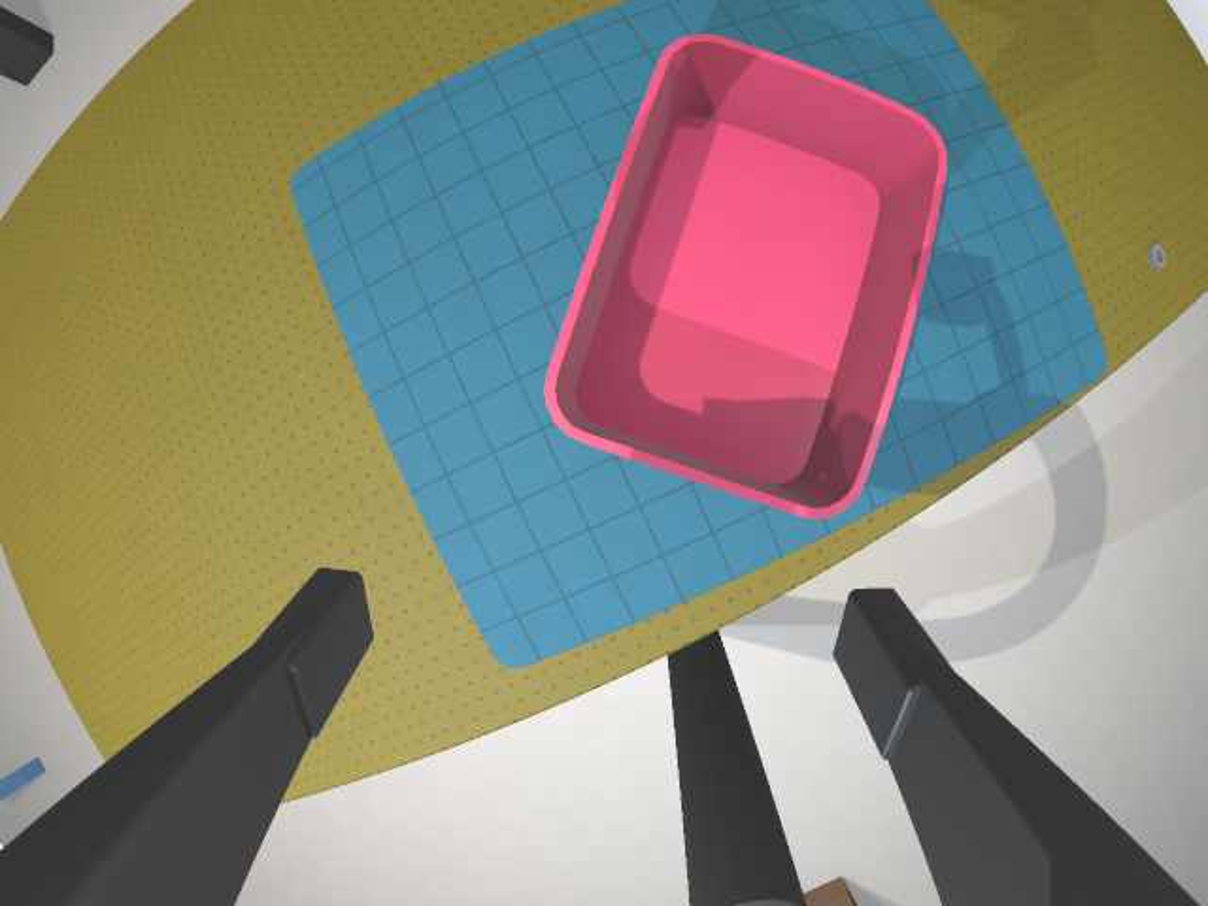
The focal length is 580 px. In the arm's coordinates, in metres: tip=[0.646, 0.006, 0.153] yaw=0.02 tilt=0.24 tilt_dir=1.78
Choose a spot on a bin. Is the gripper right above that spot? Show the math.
Bin: at (752, 278)
Where the gripper would land: (627, 482)
Offset right in the image ≈ 0.064 m
Offset up in the image ≈ 0.113 m
Image right, in the arm's axes = (cos(yaw), sin(yaw)) = (cos(0.02), sin(0.02)) = (1.000, 0.020)
Image up, in the arm's axes = (-sin(yaw), cos(yaw)) = (-0.020, 1.000)
Move = offset right · image right + offset up · image up = 0.064 · (1.000, 0.020) + 0.113 · (-0.020, 1.000) = (0.062, 0.114) m
Target = tip + move = (0.646, 0.006) + (0.062, 0.114) = (0.708, 0.120) m
Length of the move = √(0.062² + 0.114²) = 0.130 m
Lined up (within 0.02 m)? 0.130 ≥ 0.02, so no
